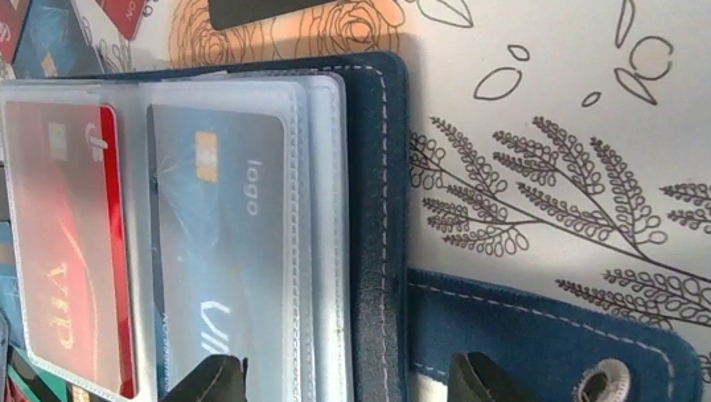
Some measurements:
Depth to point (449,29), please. 3.9 inches
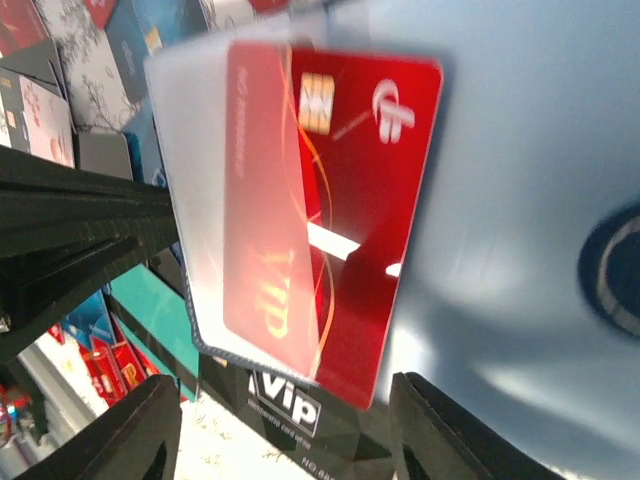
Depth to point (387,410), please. 4.9 inches
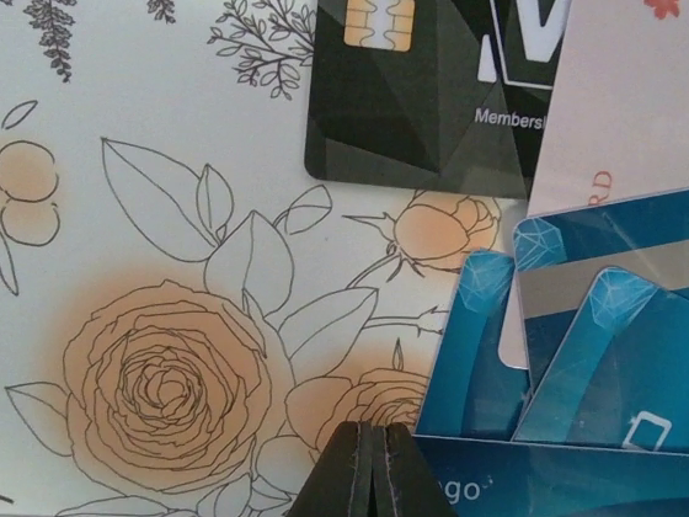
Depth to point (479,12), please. 3.5 inches
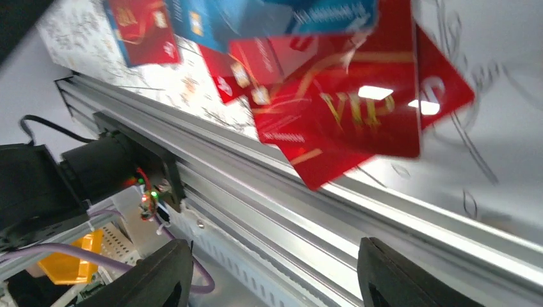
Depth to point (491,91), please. 3.0 inches
